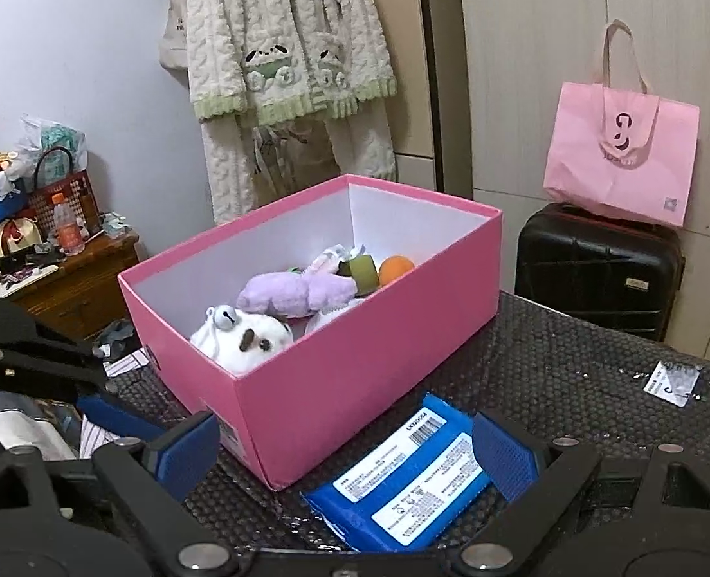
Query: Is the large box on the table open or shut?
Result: The box is open at the top.
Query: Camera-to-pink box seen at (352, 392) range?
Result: 33.1 centimetres
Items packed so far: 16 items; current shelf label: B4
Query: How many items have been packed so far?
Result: 16 items
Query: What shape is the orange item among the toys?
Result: Round, like a ball
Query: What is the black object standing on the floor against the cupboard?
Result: A suitcase
